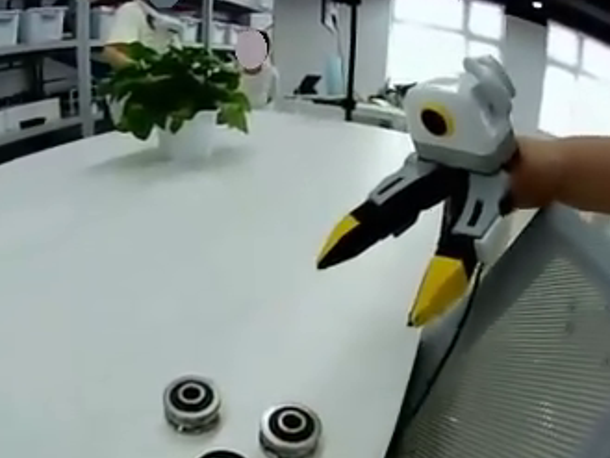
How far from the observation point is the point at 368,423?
26.6cm

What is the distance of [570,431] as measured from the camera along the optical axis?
15.8cm

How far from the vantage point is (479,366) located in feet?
0.923

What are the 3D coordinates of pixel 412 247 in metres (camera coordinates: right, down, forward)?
(0.161, 0.023, 0.574)

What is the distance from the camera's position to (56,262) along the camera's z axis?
43.7 cm

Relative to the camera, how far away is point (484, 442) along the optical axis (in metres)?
0.212

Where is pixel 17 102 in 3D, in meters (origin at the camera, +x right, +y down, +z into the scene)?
(-1.871, -0.979, 2.068)

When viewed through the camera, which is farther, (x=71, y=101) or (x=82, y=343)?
(x=71, y=101)

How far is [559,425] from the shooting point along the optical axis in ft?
0.551

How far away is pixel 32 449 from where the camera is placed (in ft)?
0.633

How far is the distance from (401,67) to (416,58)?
0.779 ft

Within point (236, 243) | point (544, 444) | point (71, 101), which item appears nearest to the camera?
point (544, 444)

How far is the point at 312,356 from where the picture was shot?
329 millimetres

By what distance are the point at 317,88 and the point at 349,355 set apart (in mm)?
2075

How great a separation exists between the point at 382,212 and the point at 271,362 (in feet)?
0.506

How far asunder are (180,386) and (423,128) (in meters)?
0.259

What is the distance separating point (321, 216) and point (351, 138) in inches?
33.14

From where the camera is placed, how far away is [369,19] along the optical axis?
4.588 meters

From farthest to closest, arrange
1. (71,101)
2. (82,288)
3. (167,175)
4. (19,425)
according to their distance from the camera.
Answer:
(71,101), (167,175), (82,288), (19,425)

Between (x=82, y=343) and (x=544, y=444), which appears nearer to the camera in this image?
(x=544, y=444)

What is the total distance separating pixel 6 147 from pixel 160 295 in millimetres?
2427

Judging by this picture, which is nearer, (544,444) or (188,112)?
(544,444)

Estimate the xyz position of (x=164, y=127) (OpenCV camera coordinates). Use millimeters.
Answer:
(-314, -247, 853)
